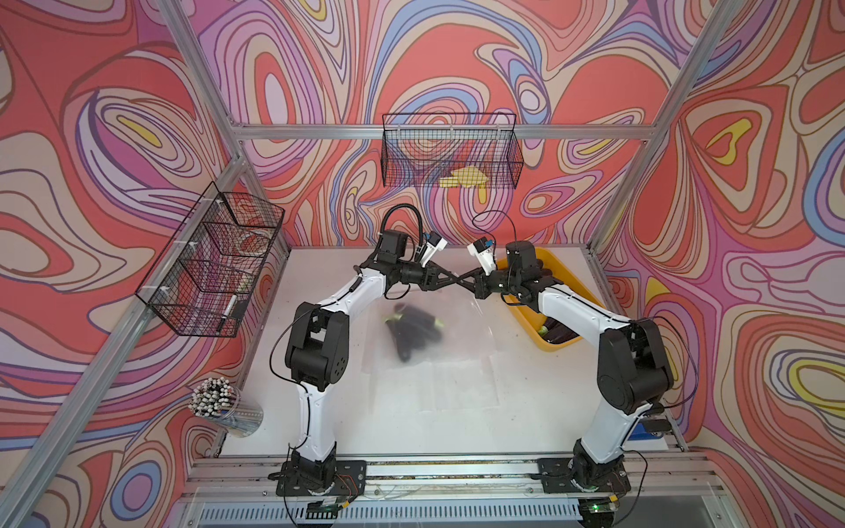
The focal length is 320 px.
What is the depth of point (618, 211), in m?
1.106
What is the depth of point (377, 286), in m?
0.684
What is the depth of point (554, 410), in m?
0.871
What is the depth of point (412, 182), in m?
1.063
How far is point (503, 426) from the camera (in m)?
0.822
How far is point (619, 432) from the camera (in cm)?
56.5
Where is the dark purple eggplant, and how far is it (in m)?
(402, 326), 0.957 m
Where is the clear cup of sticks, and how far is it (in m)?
(218, 398), 0.695 m
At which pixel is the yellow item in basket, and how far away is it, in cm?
(466, 177), 92.8 cm
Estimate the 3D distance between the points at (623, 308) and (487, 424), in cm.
64.0
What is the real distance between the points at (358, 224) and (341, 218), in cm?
6.5
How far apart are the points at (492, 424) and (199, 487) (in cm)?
70.1
